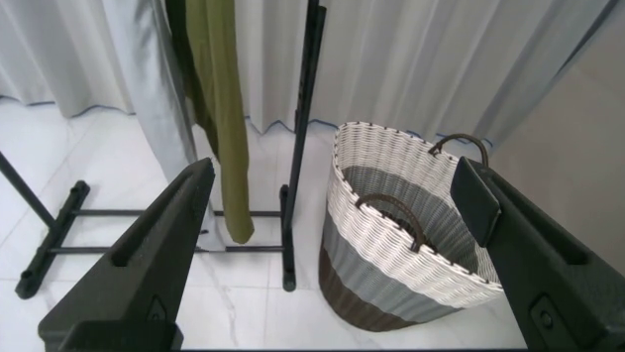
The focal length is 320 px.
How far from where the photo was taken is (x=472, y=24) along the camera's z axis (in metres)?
1.227

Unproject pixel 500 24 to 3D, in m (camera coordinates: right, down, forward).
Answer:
(0.728, -0.589, 1.239)

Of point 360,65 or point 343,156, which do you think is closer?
point 343,156

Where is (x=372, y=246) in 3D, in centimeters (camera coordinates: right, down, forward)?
(13.3, 15.7, 72.0)

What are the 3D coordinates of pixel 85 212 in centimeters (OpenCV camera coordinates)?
(-76.1, 12.3, 104.9)

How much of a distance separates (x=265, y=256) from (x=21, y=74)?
4.277 ft

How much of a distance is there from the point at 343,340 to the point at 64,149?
4.125 ft

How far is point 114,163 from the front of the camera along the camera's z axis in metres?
1.229

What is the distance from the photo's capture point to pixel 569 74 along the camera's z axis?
1160 mm

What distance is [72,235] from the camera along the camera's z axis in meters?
1.005

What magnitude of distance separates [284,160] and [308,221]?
0.326 meters

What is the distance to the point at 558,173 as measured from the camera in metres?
1.153

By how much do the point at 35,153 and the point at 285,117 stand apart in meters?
1.002

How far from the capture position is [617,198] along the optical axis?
95.3 centimetres

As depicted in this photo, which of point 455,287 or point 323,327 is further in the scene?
point 323,327

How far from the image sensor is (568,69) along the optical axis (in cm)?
116.9

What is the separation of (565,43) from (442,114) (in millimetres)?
529

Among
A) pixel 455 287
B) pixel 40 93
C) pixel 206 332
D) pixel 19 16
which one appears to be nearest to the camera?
pixel 455 287

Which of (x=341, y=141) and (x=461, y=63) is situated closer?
(x=341, y=141)

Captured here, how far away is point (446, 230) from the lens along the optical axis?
969mm

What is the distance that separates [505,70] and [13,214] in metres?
1.943

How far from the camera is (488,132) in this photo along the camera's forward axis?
1657 millimetres

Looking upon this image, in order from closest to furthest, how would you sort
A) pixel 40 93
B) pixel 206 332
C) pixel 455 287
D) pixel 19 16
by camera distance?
pixel 455 287 → pixel 206 332 → pixel 19 16 → pixel 40 93
